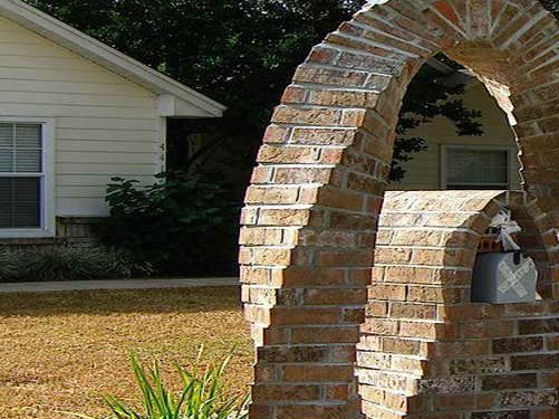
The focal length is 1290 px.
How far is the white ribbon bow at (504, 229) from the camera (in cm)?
605.9
